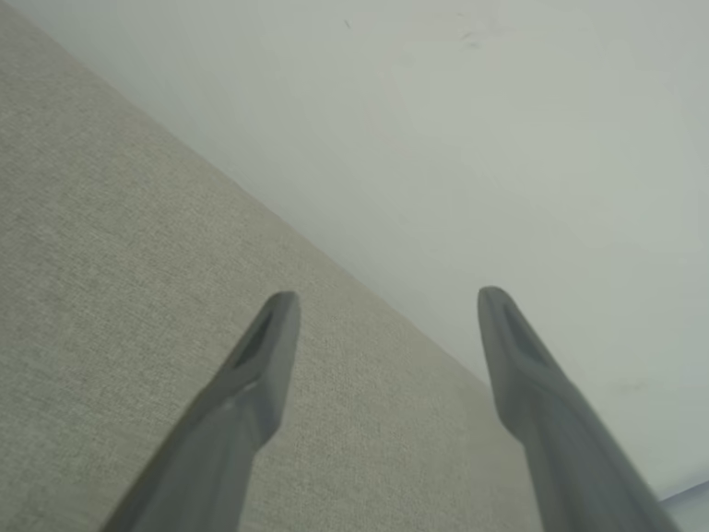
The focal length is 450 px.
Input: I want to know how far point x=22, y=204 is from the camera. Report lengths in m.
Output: 0.244 metres.
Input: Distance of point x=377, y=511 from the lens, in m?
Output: Approximately 0.279 metres.
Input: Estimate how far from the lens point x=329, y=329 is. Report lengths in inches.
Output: 14.7 inches.
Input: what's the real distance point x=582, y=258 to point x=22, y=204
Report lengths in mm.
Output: Best guess: 682 millimetres.
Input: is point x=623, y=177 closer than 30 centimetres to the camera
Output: No
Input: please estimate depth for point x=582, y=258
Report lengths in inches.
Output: Somewhere near 26.7 inches.
